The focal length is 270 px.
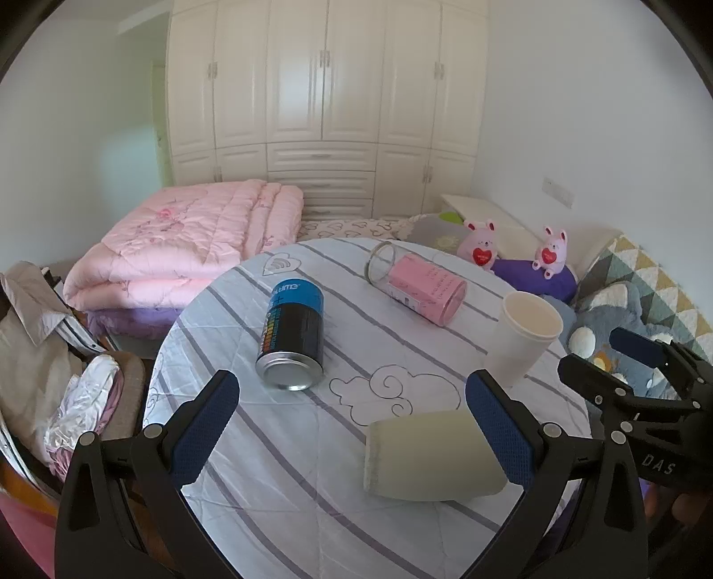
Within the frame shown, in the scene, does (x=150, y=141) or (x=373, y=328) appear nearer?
(x=373, y=328)

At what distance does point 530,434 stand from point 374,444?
12.7 cm

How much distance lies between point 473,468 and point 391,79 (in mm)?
2034

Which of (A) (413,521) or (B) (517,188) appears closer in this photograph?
(A) (413,521)

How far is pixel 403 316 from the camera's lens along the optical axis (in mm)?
356

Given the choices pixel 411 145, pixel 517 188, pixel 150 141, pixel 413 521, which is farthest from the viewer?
pixel 150 141

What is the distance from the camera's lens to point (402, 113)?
1.588 m

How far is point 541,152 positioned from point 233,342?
164.9cm

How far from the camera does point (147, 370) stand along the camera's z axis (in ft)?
1.824

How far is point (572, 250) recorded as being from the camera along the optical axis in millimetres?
980

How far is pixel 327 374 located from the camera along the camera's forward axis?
0.279 metres

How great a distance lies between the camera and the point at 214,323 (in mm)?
322

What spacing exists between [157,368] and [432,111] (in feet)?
6.783

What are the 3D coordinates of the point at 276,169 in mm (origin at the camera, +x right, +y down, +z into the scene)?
(-532, -883, 1779)

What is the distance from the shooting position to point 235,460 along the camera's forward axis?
0.190 metres

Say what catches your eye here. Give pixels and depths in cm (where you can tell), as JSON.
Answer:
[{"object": "white paper cup", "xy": [524, 339], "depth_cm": 21.6}, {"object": "pink glass jar", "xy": [417, 285]}, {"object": "round table", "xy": [276, 446], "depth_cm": 20.8}, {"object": "folded pink quilt", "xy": [192, 241], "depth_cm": 84.0}, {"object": "pale yellow cup", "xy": [430, 455], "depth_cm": 15.4}]

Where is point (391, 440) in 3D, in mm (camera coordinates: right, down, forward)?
(27, 100, 166)

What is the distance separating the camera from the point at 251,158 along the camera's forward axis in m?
1.707
